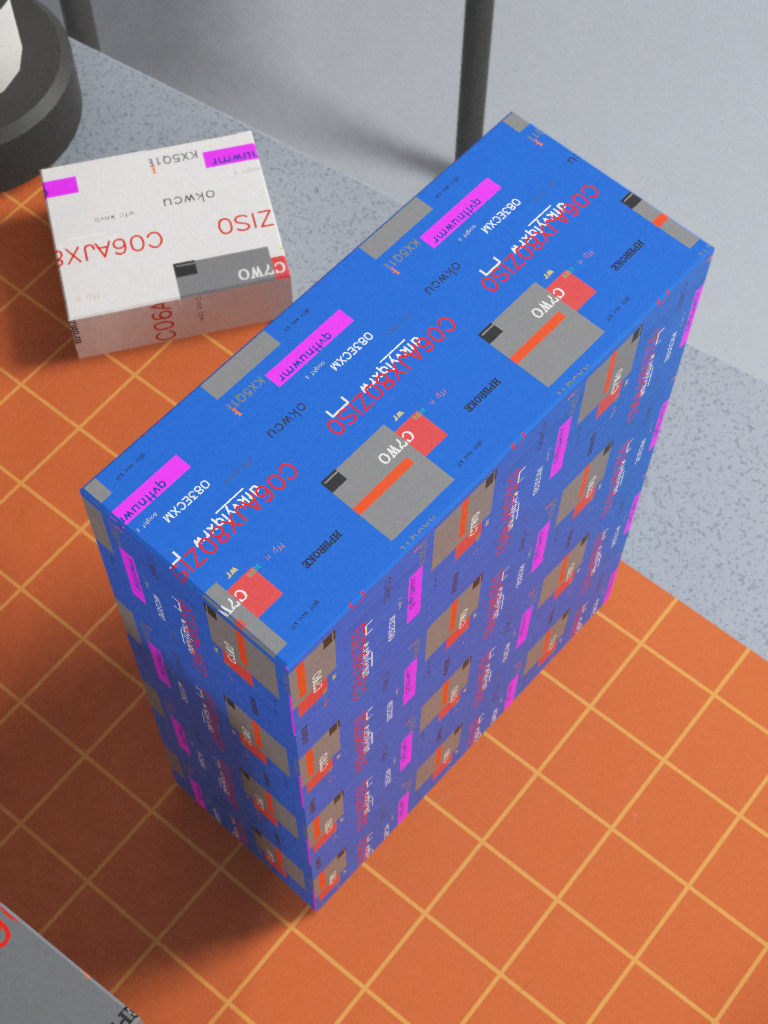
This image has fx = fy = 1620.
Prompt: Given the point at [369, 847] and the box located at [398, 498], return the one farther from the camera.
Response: point at [369, 847]

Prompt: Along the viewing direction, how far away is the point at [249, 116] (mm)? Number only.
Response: 1820

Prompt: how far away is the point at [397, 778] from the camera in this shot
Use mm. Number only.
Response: 505

